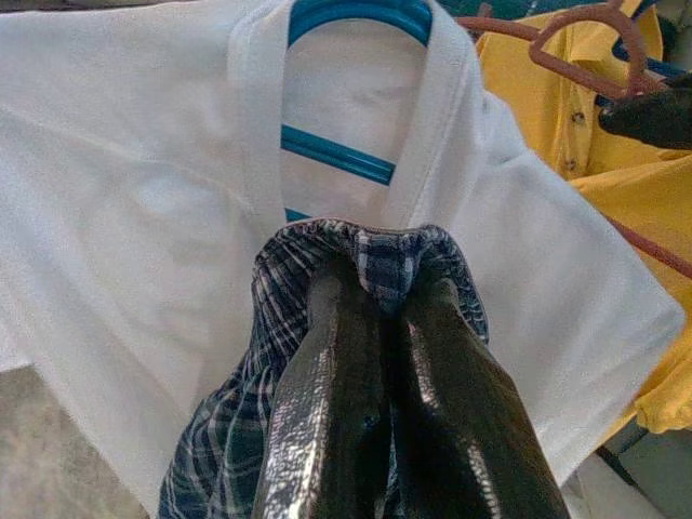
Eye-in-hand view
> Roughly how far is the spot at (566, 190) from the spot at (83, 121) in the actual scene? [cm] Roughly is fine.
About 23cm
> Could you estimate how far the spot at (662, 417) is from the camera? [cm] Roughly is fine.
About 35cm
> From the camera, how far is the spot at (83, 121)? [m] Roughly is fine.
About 0.22m
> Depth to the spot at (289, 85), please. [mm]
About 177mm
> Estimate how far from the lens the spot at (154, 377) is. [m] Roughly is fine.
About 0.28m
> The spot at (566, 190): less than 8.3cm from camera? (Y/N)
N
